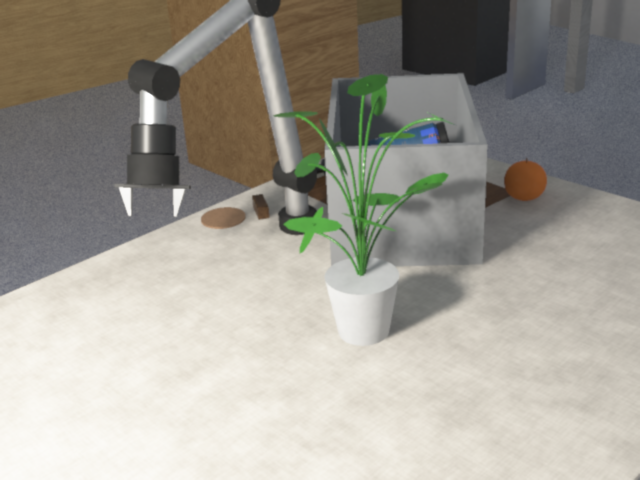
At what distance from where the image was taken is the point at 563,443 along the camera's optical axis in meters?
1.068

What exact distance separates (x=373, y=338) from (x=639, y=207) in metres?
0.672

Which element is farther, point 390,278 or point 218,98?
point 218,98

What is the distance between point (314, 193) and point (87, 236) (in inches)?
70.67

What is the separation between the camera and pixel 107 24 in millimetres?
4950

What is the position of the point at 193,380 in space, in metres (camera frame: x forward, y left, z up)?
(1.224, 0.181, -0.201)

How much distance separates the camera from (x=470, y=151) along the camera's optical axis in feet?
4.503

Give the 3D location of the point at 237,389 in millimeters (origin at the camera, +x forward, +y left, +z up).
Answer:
(1200, 116, -210)

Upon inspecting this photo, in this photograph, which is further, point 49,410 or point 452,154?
point 452,154

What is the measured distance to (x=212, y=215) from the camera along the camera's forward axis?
1689 mm

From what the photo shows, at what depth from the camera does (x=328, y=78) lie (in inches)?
139.71

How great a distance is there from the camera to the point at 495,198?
1695mm

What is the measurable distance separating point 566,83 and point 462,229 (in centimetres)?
332.8

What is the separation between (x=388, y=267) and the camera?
1281 millimetres

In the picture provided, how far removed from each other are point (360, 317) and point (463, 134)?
20.93 inches

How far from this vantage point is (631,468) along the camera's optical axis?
40.31 inches

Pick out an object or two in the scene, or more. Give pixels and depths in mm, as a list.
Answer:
- block (260, 206): 1659 mm

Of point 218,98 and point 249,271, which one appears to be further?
point 218,98
